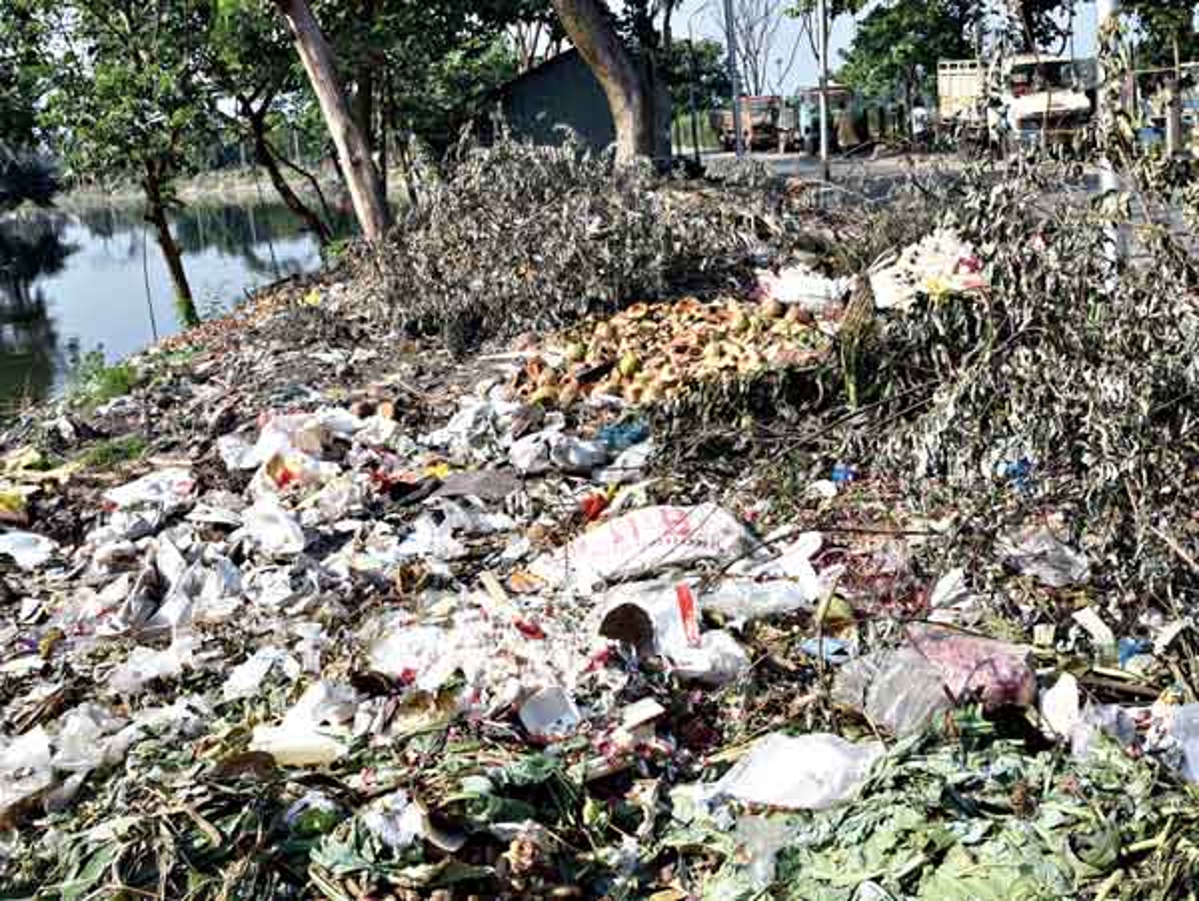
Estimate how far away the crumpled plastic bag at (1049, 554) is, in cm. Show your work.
Edge pixels: (1009, 536), (1081, 583)
Physical size ≈ 22.7 cm
Size in the image = √((1081 - 1009)² + (583 - 536)²) = 86 px
Focal length ≈ 1230 px
Depth = focal length × physical size / size in the image = 1230 × 22.7 / 86 = 324.7 cm
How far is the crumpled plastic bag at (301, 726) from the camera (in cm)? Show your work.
Edge pixels: (271, 757), (355, 690)
Physical size ≈ 25.2 cm
Size in the image = √((355 - 271)² + (757 - 690)²) = 107 px
Depth = focal length × physical size / size in the image = 1230 × 25.2 / 107 = 289.7 cm
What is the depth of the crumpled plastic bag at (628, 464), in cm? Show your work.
Edge pixels: (601, 484), (652, 441)
Physical size ≈ 24.8 cm
Size in the image = √((652 - 601)² + (484 - 441)²) = 67 px
Depth = focal length × physical size / size in the image = 1230 × 24.8 / 67 = 455.3 cm
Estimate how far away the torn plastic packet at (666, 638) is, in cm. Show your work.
Edge pixels: (607, 594), (750, 666)
Physical size ≈ 39.6 cm
Size in the image = √((750 - 607)² + (666 - 594)²) = 160 px
Depth = focal length × physical size / size in the image = 1230 × 39.6 / 160 = 304.4 cm
